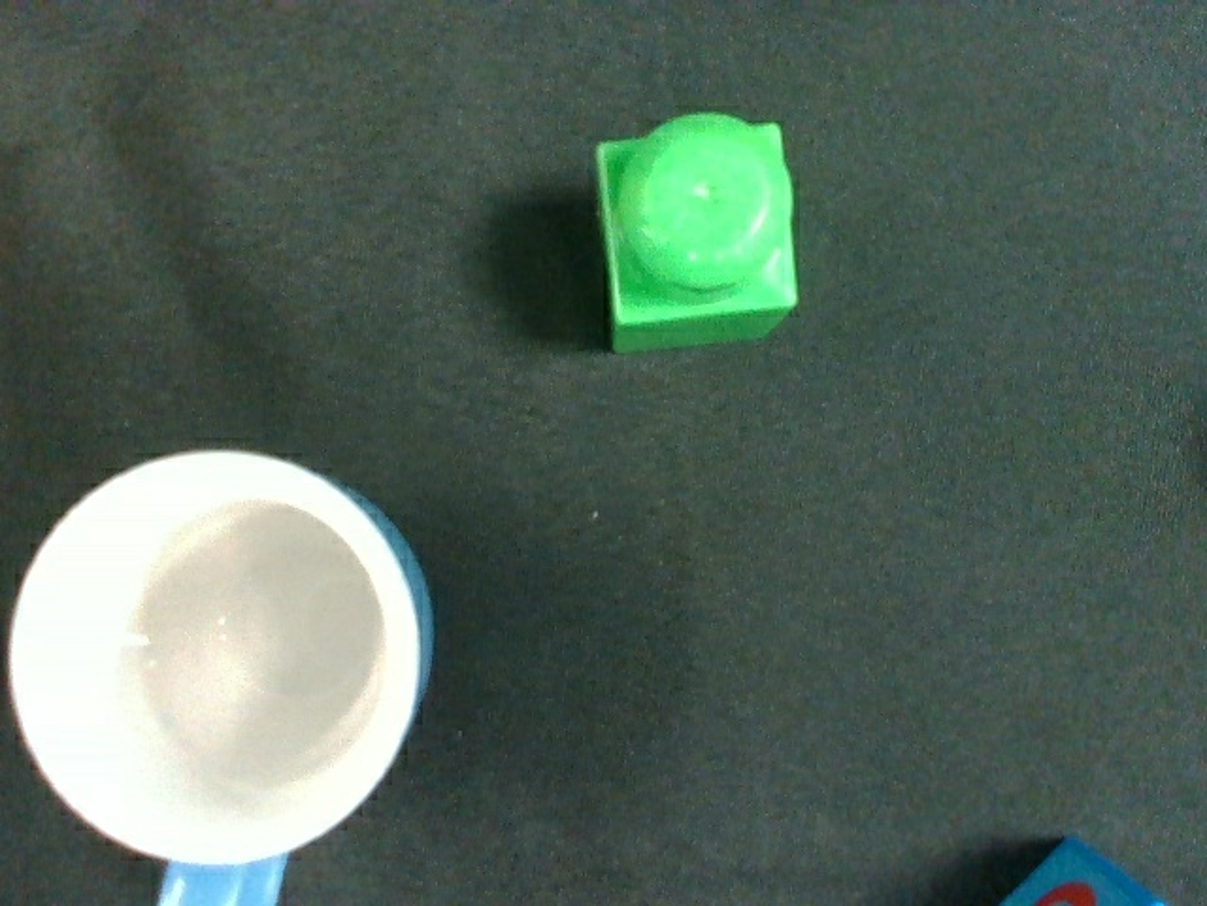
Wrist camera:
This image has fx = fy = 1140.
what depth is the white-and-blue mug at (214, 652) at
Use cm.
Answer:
21.3
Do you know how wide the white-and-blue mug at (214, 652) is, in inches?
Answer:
2.4
